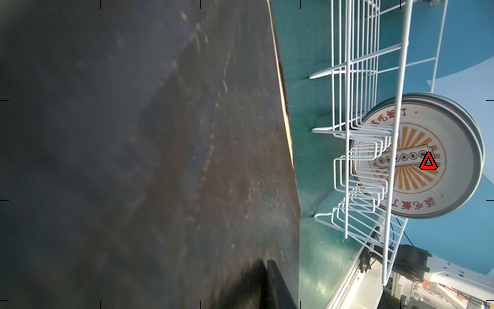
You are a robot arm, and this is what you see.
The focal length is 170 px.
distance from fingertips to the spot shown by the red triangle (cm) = 37
